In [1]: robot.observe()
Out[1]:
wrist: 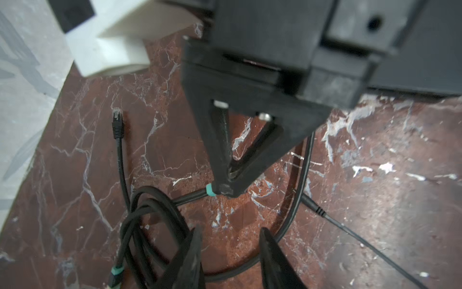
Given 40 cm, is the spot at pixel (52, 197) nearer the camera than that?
Yes
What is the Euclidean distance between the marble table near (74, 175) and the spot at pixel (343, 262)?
It comes to 36.1 cm.
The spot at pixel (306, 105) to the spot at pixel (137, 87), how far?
It comes to 25.8 cm.
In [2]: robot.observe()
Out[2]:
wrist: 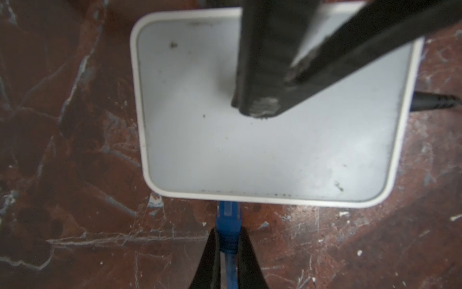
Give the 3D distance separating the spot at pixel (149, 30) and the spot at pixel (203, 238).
About 10.5 cm, straight-line.
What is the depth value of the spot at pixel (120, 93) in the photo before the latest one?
Approximately 25.4 cm.
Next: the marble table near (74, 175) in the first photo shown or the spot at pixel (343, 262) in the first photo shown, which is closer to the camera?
The spot at pixel (343, 262) in the first photo shown is nearer.
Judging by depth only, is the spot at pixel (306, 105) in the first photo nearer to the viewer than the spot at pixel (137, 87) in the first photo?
Yes
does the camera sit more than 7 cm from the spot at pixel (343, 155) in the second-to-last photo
Yes
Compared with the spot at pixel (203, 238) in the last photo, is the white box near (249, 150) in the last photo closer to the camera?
Yes
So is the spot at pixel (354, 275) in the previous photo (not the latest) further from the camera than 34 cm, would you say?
No
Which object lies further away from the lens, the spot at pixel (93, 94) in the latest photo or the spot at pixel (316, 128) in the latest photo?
The spot at pixel (93, 94) in the latest photo, I'd say.
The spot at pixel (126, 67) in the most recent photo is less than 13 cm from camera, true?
Yes
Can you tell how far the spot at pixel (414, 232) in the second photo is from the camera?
The camera is 8.8 cm from the spot at pixel (414, 232) in the second photo.
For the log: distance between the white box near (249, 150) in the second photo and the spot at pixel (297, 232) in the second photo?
Approximately 6.2 cm.
